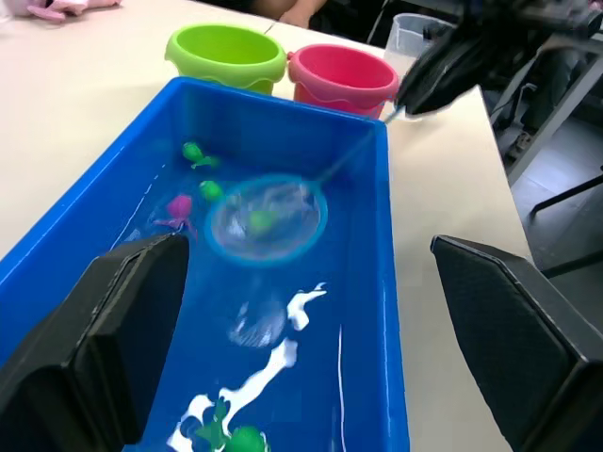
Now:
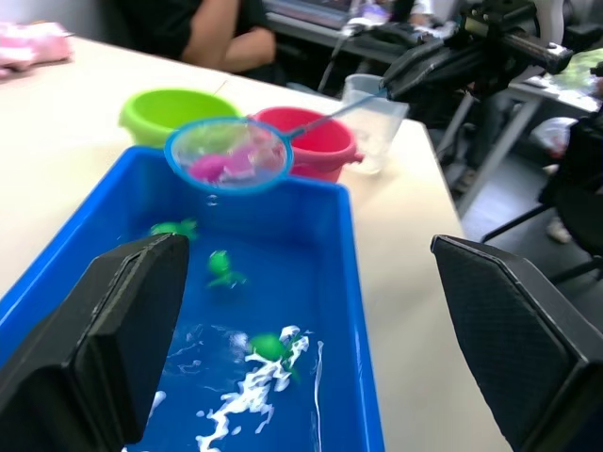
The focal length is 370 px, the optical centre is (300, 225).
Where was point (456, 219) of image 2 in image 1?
[503, 172]
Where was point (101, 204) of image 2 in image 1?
[145, 128]
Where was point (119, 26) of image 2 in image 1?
out of view
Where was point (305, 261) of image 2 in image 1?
[340, 198]
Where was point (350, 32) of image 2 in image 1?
out of view
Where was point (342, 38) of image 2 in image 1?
out of view
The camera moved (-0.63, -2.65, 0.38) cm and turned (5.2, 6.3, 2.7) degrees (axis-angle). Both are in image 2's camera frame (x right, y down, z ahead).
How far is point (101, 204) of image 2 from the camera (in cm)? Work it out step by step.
In image 1: (145, 128)
Lens distortion: small
With the camera's turn undone = (145, 128) rotated by (-5.2, -6.3, -2.7) degrees = (94, 167)
Shift in y = 167 - 204 = -37 px
Pixels from centre = 167 - 225 = -58 px
Depth = (focal length * move down - pixels from centre * move ahead) / shift = (370 * (-2.65) - (-58) * 0.38) / (-37) = (-980.5 - (-22.04)) / (-37) = -958.46 / (-37) = 25.9 cm
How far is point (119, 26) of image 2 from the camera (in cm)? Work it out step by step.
In image 1: out of view, so can't triangulate
Depth by eye ~ 90.6 cm
